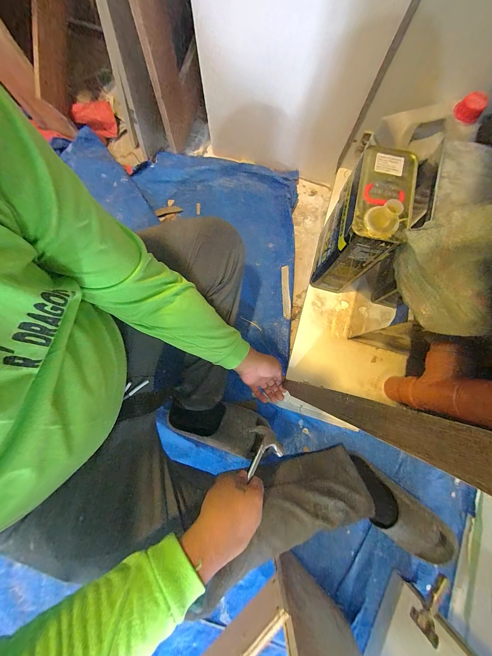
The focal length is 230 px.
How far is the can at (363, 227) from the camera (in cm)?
48.2
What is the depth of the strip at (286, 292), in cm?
69.8
